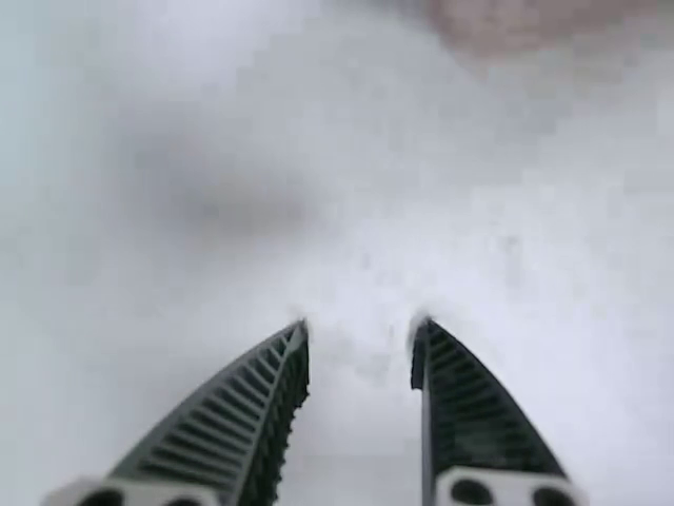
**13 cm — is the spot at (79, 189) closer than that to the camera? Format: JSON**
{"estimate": false}

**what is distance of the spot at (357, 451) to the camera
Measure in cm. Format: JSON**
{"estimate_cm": 23.5}

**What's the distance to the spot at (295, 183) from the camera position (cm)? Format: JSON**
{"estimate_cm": 21.1}

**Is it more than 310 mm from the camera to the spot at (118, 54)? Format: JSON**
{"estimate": false}

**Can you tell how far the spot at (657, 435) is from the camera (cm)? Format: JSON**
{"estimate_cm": 20.8}

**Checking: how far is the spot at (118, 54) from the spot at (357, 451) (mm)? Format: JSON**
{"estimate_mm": 214}

